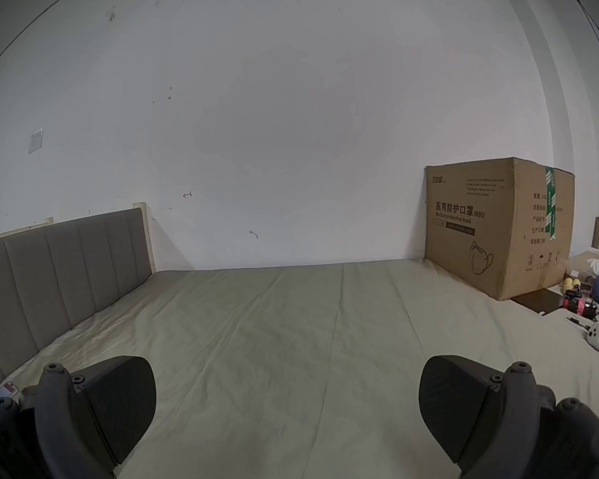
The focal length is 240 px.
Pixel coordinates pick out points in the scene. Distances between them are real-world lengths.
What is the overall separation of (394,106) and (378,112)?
10.0 cm

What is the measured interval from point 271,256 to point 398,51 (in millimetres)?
1350

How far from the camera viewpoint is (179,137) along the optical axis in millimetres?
1055

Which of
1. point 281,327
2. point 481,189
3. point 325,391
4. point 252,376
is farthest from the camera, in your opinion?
point 481,189

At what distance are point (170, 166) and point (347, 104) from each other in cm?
94.6

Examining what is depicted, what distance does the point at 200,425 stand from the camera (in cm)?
30.5

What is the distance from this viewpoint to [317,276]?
1.013m

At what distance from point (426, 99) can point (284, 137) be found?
825mm

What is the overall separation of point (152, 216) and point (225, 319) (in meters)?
0.807

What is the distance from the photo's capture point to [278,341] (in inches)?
22.37

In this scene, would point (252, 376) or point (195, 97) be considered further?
point (195, 97)

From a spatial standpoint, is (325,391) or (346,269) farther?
(346,269)

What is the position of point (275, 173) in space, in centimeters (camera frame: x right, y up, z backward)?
(-11.5, 31.8, -112.3)

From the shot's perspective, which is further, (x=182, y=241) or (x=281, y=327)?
(x=182, y=241)

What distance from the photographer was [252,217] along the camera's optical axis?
45.64 inches

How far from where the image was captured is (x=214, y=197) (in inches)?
44.44

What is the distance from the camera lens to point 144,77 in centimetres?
96.0

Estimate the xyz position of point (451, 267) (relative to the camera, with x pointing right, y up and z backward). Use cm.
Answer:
(70.8, -12.6, -97.4)

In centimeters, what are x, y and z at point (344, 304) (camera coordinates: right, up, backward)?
(14.7, -21.1, -75.4)

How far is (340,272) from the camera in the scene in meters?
1.052

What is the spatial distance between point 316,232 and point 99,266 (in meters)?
0.989

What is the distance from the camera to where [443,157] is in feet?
3.736

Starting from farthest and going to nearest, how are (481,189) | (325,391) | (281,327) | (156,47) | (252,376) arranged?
(156,47), (481,189), (281,327), (252,376), (325,391)
